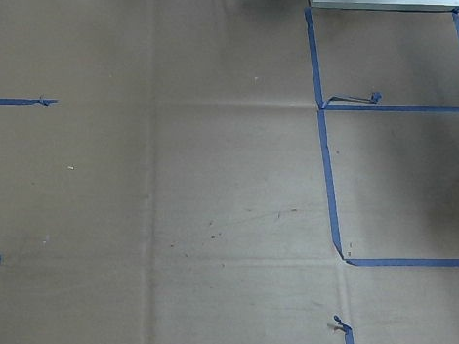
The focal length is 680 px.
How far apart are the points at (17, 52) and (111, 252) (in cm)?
35.1
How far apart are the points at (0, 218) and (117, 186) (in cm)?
15.5
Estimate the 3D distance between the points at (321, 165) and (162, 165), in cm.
21.8
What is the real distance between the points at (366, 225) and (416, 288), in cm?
10.1
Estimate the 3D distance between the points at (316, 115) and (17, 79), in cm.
43.6
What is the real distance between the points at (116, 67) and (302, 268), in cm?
39.6
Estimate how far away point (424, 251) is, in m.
0.880
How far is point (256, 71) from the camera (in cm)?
100.6
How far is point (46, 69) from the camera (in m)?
0.994
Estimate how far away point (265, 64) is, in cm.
101.9
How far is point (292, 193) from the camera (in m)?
0.909
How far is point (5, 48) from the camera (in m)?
1.010
